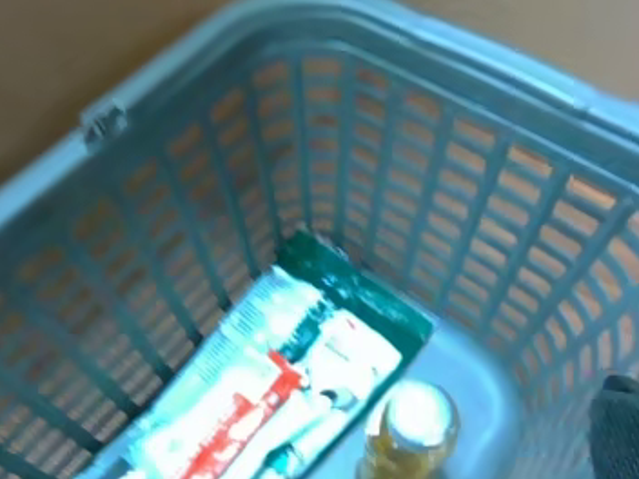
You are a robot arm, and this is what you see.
Along the approach vector, what's the offset from the TCP to the grey lattice basket at (x=567, y=224)?
214 millimeters

Right or left: which way to slide the gripper toward the grey lattice basket at (x=567, y=224)?
right

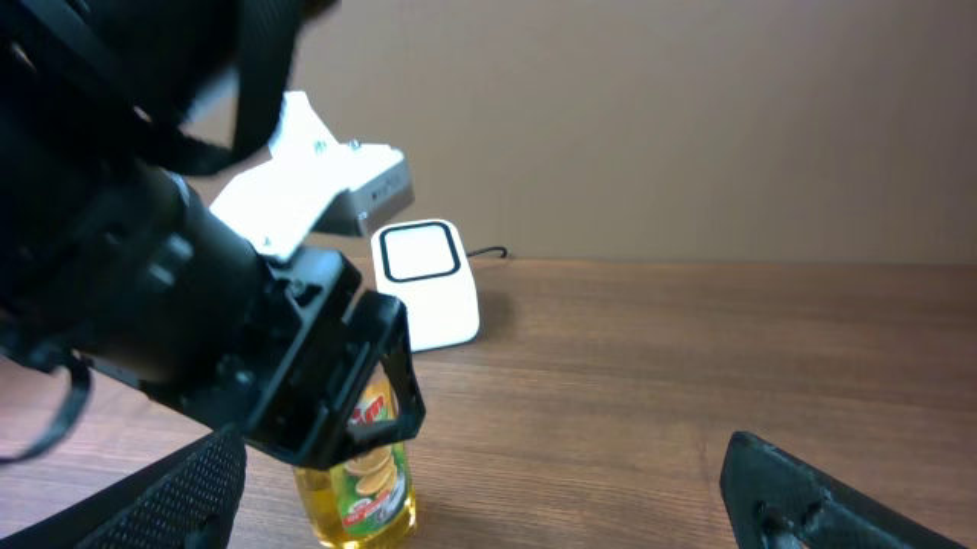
Along the approach vector, what's the offset from the TCP to the bottle at (x=357, y=496)?
101 millimeters

Right or left: which way to slide the gripper toward the bottle at (x=357, y=496)?
left

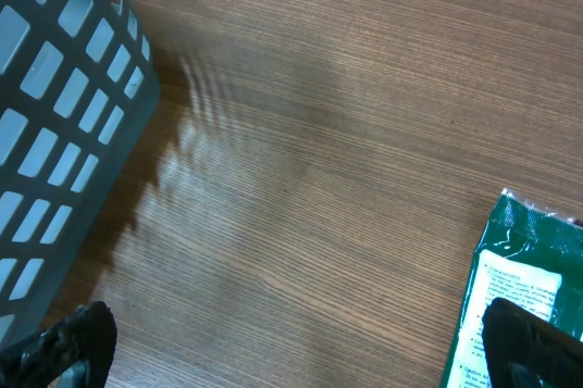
Along the approach vector, what's the offset from the TCP to the green packet at (x=554, y=264)?
120 millimeters

Right or left: which way to slide the gripper toward the green packet at (x=554, y=264)?
right

